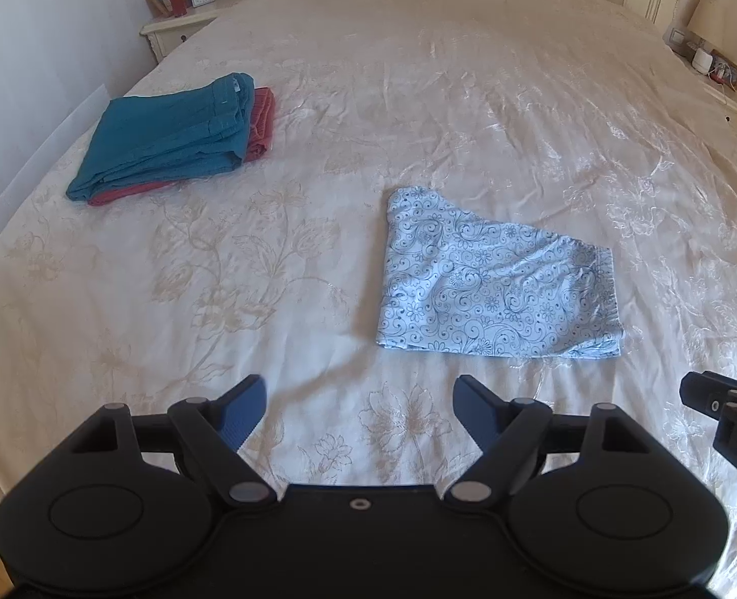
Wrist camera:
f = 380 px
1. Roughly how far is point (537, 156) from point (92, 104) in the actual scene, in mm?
About 1598mm.
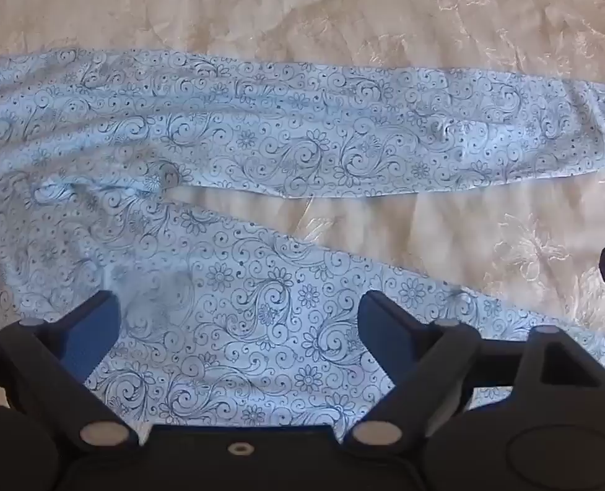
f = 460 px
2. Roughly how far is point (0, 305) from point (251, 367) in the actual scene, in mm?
About 221mm.
